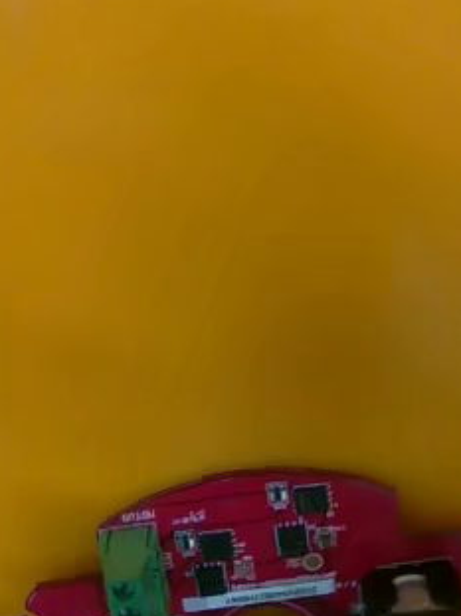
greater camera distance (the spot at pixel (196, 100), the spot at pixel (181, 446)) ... the spot at pixel (181, 446)
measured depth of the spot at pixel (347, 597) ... 6 inches
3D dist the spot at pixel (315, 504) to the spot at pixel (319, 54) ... 3 inches
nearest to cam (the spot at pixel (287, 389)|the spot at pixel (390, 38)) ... the spot at pixel (390, 38)
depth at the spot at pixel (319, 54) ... 4 inches
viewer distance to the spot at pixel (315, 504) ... 5 inches
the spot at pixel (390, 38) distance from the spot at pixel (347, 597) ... 4 inches
